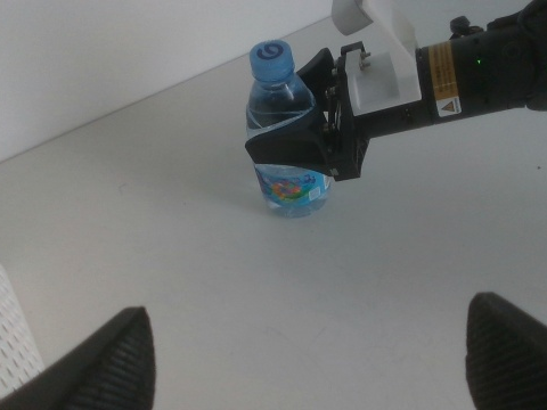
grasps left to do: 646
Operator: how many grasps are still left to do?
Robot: 646 grasps
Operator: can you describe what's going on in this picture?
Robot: a black robot arm with a gripper reaches in from the upper right and has its fingers around a plastic bottle on a plain light grey surface. two dark, blurry shapes poke in at the bottom corners, probably the fingers of the gripper holding the camera. there's also a bit of something white with a grid pattern at the left edge.
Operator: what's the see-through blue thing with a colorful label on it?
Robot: it's a plastic water bottle.
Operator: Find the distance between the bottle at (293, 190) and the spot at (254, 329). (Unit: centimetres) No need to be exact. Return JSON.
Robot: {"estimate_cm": 12}
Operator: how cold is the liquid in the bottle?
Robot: can't tell from a photo.
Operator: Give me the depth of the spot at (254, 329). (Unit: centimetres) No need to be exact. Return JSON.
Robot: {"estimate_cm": 41}
